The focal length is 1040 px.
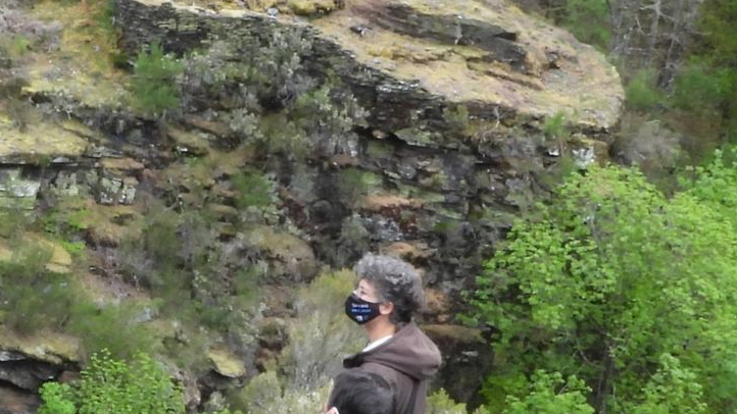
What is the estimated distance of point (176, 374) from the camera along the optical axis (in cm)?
1037

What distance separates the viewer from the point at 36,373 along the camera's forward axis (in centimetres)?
1009

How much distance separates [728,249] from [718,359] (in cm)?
127

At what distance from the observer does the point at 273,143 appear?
12546 millimetres

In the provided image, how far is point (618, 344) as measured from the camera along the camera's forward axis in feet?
40.7

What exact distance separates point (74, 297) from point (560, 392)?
606cm

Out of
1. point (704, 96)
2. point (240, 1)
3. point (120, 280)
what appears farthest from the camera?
point (704, 96)

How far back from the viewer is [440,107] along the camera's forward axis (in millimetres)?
12667

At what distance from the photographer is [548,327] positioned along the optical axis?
40.9ft

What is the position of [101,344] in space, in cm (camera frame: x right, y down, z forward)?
(-266, 137, 1018)

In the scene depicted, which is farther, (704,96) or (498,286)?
(704,96)

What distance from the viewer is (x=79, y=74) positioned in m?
12.2

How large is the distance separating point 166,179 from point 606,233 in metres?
5.24

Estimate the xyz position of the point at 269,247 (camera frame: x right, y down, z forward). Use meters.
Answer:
(-1.17, 0.48, 12.19)

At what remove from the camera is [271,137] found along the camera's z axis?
12585 mm

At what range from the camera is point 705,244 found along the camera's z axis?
12.0 m

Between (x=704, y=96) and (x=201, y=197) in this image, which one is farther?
(x=704, y=96)

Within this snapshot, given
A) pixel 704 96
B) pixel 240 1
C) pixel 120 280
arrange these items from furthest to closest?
pixel 704 96
pixel 240 1
pixel 120 280

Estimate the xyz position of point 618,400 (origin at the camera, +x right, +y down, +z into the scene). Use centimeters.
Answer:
(295, 229, 1242)

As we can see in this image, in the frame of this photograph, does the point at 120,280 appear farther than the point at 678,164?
No

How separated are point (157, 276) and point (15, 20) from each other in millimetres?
4091

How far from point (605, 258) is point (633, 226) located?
543mm

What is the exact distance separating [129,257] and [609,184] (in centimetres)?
568
